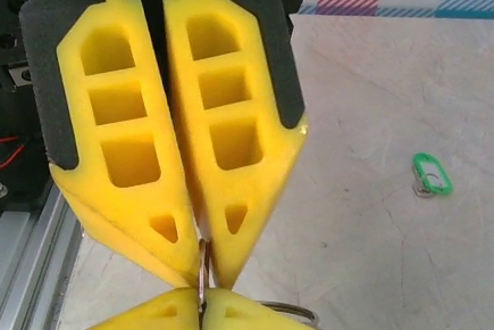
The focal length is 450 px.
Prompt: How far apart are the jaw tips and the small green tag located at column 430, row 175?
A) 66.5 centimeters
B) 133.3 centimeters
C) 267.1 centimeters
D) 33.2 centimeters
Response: D) 33.2 centimeters

